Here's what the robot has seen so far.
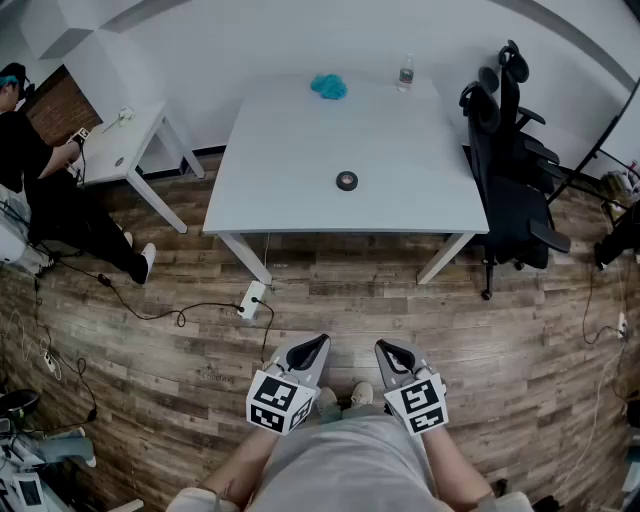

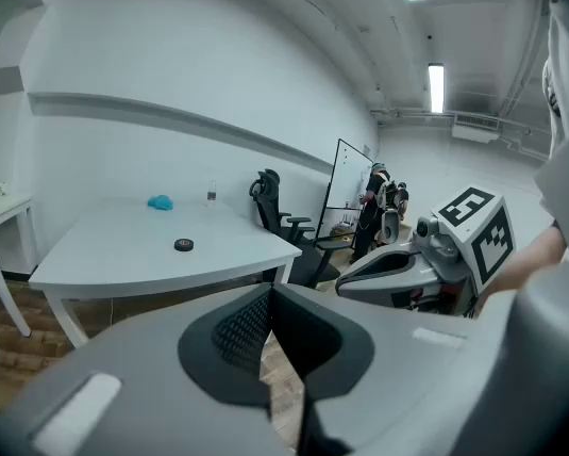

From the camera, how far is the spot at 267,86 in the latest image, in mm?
1293 millimetres

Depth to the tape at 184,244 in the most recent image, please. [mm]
543 millimetres

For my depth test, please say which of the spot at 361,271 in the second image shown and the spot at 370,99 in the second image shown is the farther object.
the spot at 370,99 in the second image shown

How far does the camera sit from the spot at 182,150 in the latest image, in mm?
1117 millimetres

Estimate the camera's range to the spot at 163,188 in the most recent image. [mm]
1115 millimetres

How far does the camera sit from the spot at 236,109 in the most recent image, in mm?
1194 millimetres

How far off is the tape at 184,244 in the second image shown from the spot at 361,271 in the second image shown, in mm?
590 millimetres

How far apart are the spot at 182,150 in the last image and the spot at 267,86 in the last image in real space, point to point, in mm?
1097 millimetres

